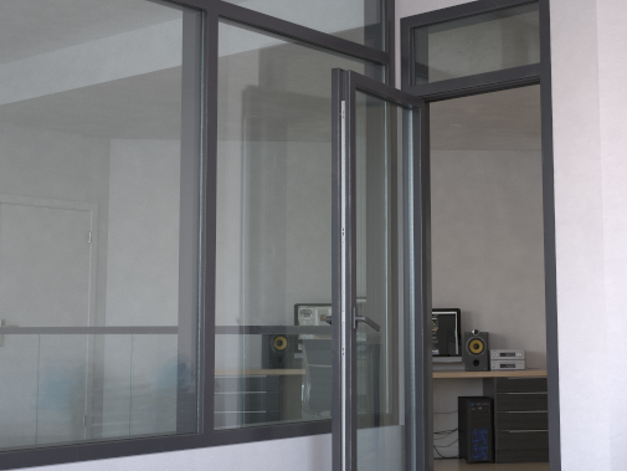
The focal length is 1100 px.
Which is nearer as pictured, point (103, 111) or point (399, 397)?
point (103, 111)

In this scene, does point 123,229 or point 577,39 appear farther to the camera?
point 577,39

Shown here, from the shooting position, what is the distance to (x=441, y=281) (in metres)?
9.66

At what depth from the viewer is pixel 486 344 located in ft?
30.6

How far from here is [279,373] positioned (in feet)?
16.4

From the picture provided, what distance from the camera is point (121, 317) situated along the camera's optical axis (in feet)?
14.4

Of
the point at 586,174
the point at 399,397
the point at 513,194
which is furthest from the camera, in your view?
the point at 513,194

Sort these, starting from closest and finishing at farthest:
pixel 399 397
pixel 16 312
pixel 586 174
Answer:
pixel 16 312 < pixel 586 174 < pixel 399 397

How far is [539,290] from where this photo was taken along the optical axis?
969 centimetres

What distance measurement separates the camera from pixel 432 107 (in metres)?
7.96

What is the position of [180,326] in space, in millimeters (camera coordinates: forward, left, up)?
(4606, 539, -370)

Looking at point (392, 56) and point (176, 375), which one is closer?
point (176, 375)

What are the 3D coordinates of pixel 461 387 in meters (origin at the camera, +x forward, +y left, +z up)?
(9.58, -1.29, -1.33)

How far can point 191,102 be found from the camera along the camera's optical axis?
15.5ft

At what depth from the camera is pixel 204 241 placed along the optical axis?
471cm

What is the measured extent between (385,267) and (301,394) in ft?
2.34

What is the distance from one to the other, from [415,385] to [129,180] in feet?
6.02

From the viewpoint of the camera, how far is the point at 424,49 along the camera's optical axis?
564cm

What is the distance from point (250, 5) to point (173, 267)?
1.27 meters

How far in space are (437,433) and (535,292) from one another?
1507 millimetres

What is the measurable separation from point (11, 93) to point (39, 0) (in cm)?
38

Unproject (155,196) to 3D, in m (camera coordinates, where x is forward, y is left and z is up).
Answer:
(4.56, 0.63, 0.16)

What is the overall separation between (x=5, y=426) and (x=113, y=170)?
3.44ft
